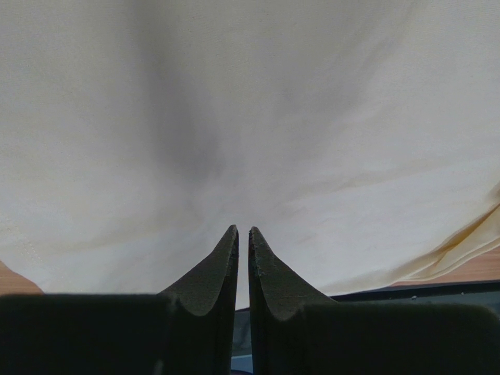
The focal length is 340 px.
### Is the cream cloth at 220,117 located on the left relative to the gripper in this image?
yep

### Need depth of the cream cloth at 220,117 from the camera. Round it. Tell me briefly.
That's 14 cm.

